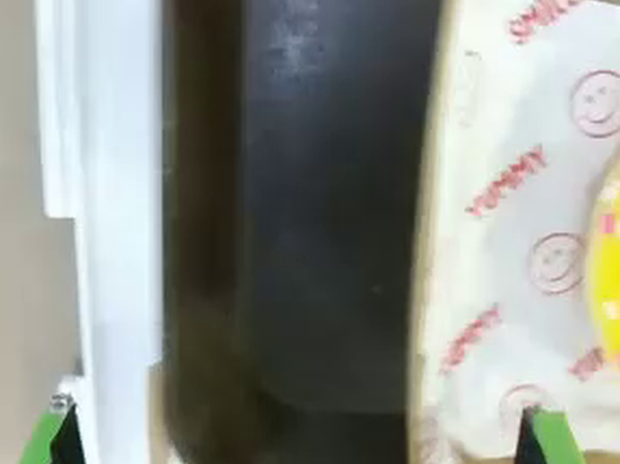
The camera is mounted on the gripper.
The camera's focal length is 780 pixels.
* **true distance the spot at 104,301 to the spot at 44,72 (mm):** 134
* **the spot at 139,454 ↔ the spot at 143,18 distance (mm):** 260
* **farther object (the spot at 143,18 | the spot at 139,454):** spot at 139,454
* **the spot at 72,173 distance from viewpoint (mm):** 388
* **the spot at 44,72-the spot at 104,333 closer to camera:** spot at 44,72
